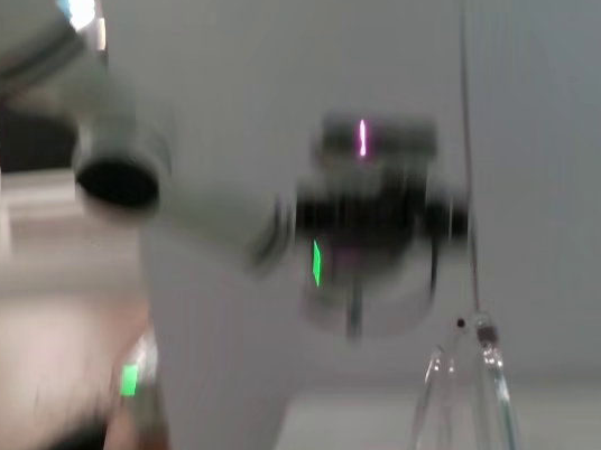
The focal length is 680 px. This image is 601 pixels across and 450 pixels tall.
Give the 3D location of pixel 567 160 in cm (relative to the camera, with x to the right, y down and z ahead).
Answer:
(29.1, -7.0, 73.3)

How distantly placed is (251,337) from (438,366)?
0.230 m

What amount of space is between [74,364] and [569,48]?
204.9 cm

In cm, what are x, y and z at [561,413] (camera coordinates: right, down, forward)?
(27.5, 19.9, 71.9)

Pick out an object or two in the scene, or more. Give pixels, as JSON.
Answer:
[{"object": "glasses", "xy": [501, 391]}]

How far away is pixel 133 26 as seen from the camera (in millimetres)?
764

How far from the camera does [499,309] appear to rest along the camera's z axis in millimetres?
792

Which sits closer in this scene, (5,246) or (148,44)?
(148,44)

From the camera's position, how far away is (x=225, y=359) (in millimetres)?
861

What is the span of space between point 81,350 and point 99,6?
1810 mm

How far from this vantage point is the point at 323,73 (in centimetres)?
74.4

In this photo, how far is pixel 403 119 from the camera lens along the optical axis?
74.4 cm

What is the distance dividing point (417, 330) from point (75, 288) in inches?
73.78

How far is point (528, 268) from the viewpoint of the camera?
2.536 feet

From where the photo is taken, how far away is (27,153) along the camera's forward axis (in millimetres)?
2525

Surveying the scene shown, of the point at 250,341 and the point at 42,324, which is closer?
the point at 250,341

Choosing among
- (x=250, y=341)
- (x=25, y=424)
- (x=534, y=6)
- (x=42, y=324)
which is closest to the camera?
(x=534, y=6)

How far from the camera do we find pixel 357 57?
0.734 metres
